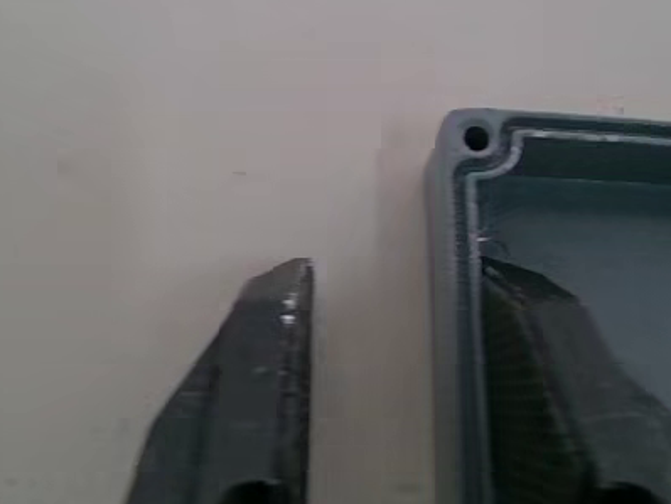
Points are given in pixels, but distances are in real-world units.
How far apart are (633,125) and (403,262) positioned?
1.57 inches

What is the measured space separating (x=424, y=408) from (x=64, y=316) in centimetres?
5.7

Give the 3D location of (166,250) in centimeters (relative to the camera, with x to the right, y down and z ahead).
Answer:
(-2.7, 0.0, 10.6)

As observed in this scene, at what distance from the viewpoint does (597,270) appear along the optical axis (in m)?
0.106

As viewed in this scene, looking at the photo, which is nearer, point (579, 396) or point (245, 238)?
point (579, 396)

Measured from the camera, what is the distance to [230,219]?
0.108 m

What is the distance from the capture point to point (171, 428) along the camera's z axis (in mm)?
66

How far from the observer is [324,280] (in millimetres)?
106

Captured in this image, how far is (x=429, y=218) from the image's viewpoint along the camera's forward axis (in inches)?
4.19

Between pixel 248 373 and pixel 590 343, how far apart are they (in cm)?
3.7

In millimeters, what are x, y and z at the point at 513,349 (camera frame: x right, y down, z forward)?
(20, 11, 77)

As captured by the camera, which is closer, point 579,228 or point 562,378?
point 562,378

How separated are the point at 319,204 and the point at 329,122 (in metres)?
0.015

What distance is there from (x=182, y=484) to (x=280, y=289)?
0.029 m

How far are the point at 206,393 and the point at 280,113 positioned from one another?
0.194 ft

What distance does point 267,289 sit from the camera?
85mm

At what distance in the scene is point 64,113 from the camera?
0.112 meters

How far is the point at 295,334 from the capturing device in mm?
77

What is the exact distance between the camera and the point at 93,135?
0.364 feet

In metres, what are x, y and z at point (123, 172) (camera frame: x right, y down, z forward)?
(-0.035, -0.013, 0.109)
